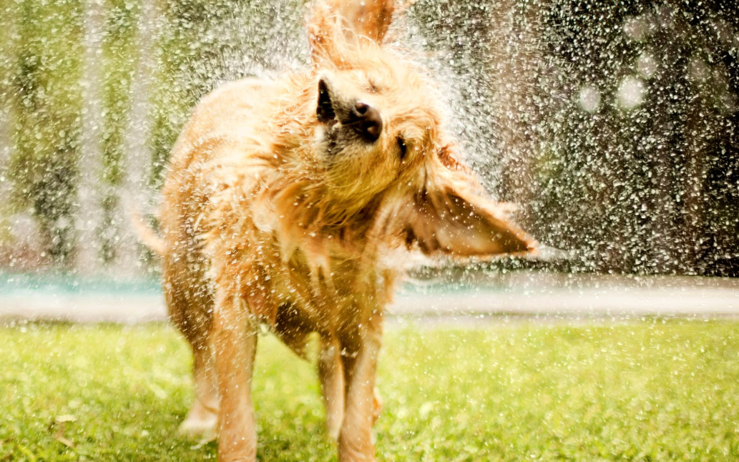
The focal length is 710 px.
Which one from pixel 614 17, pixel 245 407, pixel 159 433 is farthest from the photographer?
pixel 614 17

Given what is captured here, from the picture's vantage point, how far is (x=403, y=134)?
6.98 ft

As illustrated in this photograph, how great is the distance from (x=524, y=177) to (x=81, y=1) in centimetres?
431

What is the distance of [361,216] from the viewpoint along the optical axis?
2316mm

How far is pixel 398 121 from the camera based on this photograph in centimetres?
211

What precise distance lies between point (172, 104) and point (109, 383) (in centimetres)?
265

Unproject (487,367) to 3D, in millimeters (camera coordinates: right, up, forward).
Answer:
(749, -864, 4488)

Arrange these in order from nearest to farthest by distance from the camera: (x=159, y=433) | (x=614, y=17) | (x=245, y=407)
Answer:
(x=245, y=407) < (x=159, y=433) < (x=614, y=17)

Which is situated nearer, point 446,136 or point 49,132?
point 446,136

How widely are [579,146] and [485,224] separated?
189 inches

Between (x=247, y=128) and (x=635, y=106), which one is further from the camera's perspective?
(x=635, y=106)

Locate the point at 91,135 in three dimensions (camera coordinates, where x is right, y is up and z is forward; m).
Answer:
(-2.59, 0.89, 6.84)

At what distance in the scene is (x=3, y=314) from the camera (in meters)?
5.44

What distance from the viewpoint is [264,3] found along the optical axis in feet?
18.4

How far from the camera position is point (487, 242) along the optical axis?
237cm

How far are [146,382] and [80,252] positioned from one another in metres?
3.16

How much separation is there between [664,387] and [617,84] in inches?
136

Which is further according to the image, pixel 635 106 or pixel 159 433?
pixel 635 106

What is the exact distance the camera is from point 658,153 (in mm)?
6499

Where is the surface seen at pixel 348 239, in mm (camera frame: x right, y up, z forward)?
(-70, -27, 2356)

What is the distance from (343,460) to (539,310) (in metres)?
4.04

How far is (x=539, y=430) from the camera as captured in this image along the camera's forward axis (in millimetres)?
3269

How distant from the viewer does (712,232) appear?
6.05m
